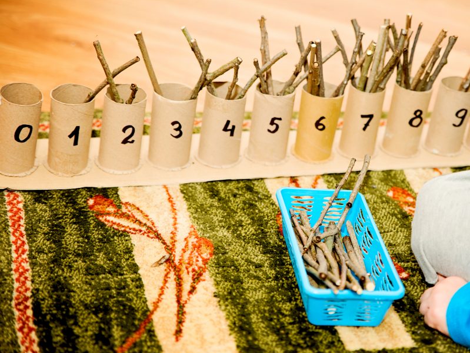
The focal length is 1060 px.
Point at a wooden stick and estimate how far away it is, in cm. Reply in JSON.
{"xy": [328, 205], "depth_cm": 112.4}
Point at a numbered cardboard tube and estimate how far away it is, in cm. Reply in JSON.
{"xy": [69, 131], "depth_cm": 116.3}
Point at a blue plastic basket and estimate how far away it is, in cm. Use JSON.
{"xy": [370, 250], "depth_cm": 112.5}
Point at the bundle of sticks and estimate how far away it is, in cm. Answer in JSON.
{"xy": [333, 245], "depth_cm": 110.3}
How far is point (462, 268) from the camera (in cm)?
107.7
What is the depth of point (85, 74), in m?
1.45
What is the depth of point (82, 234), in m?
1.12
